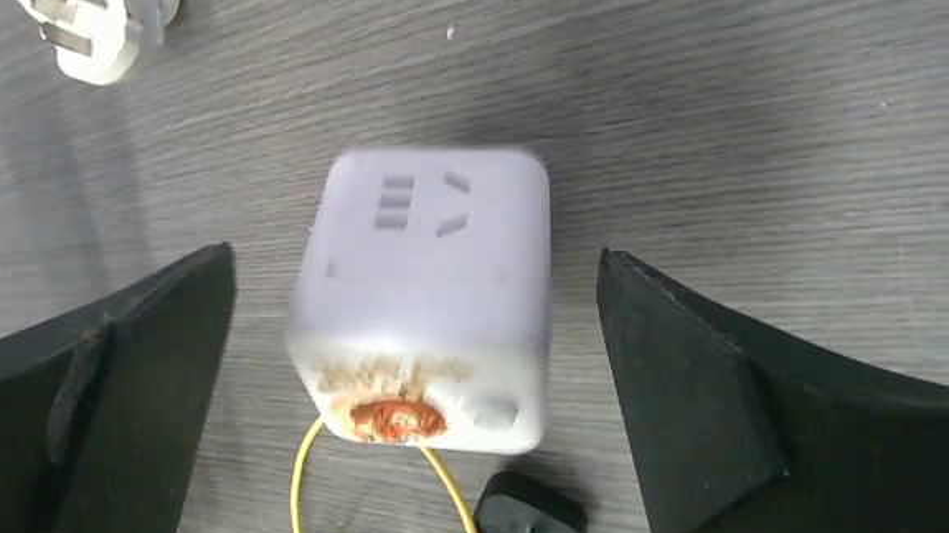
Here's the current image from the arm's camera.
- If the image were flipped only top to bottom, which side of the plug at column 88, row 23 would the white adapter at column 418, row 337 be on, right or left?
- Right
- If the image were rotated 180 degrees, which side of the white adapter would the plug be on, right or left?
- Right
- At a constant speed, which of the plug or the white adapter would the camera reach later if heading straight for it?
- The plug
- If a flash went off at the camera, which object would its light reach last, the plug or the white adapter?
- The plug
